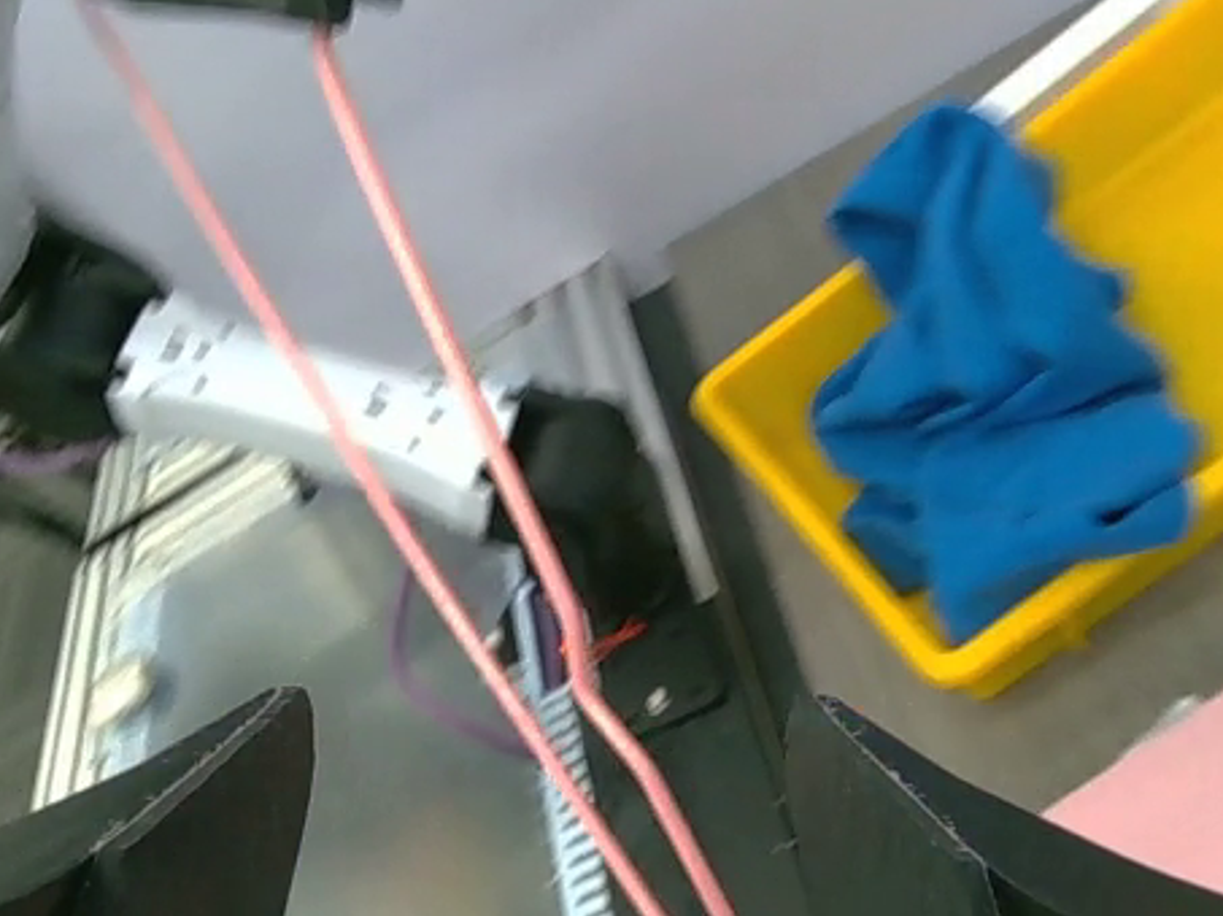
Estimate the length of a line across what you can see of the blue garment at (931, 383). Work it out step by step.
True size ≈ 16.3 cm
Endpoints: (818, 438), (1124, 290)
Size in the image = √((1124 - 818)² + (438 - 290)²) = 340 px
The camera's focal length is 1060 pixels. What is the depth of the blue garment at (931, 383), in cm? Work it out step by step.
Distance from the camera = focal length · true size / size in the image = 1060 · 16.3 / 340 = 50.8 cm
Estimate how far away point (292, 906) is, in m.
0.65
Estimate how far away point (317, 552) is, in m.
0.81
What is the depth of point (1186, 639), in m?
0.45
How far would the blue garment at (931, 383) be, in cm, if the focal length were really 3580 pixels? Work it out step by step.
Distance from the camera = focal length · true size / size in the image = 3580 · 16.3 / 340 = 171.6 cm
